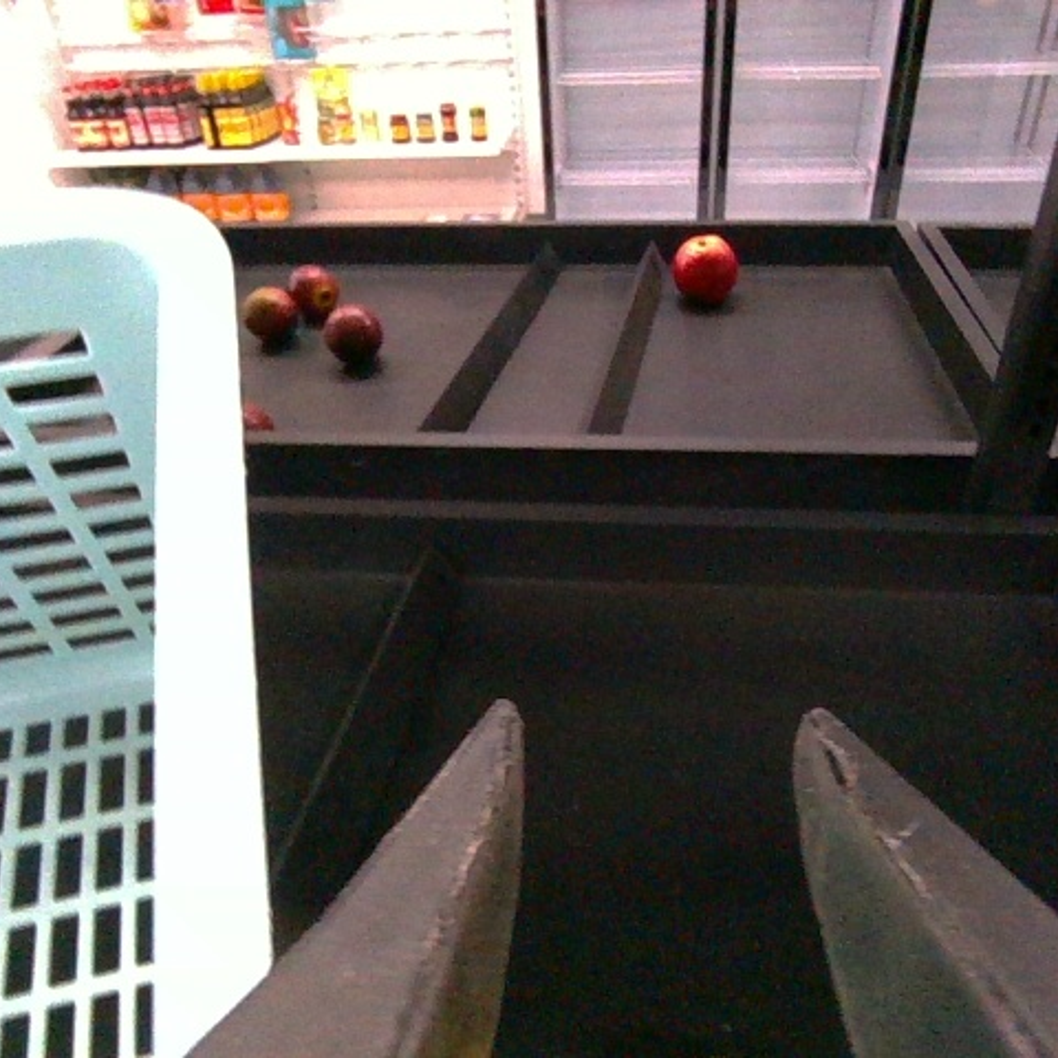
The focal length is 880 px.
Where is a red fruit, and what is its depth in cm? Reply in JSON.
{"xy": [706, 263], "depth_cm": 126.8}
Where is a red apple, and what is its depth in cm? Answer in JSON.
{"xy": [353, 336], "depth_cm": 113.6}
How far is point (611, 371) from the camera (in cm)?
106.6
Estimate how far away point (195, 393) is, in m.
0.202
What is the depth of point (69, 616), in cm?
34.2
